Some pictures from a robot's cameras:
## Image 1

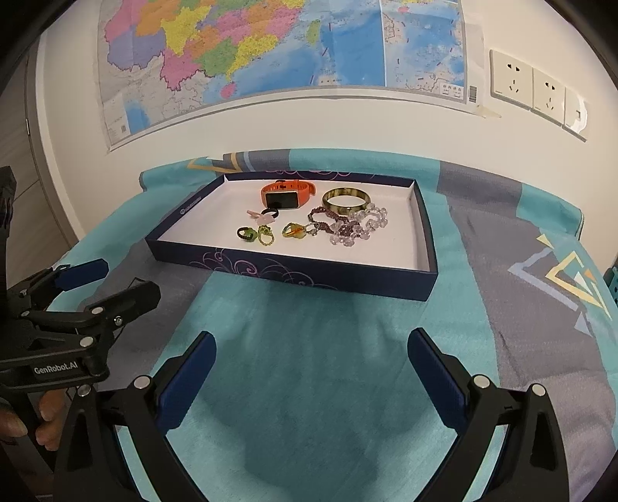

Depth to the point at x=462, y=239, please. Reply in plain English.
It's roughly 0.229 meters from the lens.
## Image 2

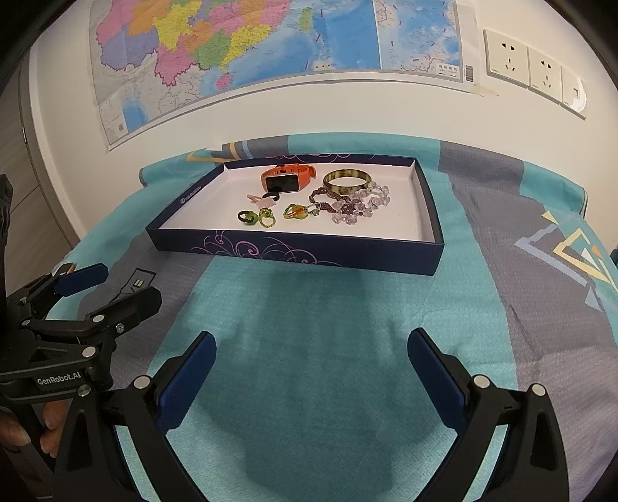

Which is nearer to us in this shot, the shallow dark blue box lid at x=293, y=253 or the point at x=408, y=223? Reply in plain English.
The shallow dark blue box lid at x=293, y=253 is nearer.
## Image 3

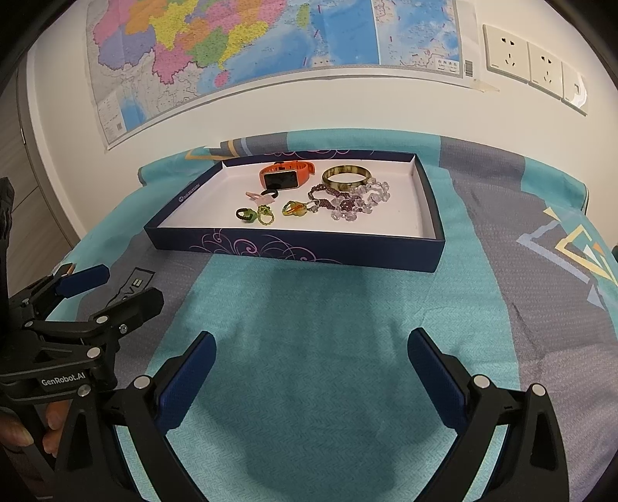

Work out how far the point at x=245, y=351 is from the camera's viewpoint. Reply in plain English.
Roughly 0.141 meters from the viewpoint.
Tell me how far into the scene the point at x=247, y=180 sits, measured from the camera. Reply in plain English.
Close to 0.324 meters.
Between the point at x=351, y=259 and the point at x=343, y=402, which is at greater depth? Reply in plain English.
The point at x=351, y=259 sits farther back.
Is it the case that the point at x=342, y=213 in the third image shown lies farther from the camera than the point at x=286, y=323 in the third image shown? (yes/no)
Yes
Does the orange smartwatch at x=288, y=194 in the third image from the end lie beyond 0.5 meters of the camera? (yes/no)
No
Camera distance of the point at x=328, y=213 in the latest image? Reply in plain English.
The camera is 0.236 meters from the point at x=328, y=213 in the latest image.
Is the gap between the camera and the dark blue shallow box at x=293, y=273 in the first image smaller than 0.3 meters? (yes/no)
Yes
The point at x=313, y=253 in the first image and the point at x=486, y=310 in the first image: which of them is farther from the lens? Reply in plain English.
The farther one is the point at x=313, y=253 in the first image.
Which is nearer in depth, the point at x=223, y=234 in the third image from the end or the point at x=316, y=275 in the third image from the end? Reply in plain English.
Going with the point at x=316, y=275 in the third image from the end.
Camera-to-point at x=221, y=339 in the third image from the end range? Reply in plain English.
Its depth is about 0.165 meters.
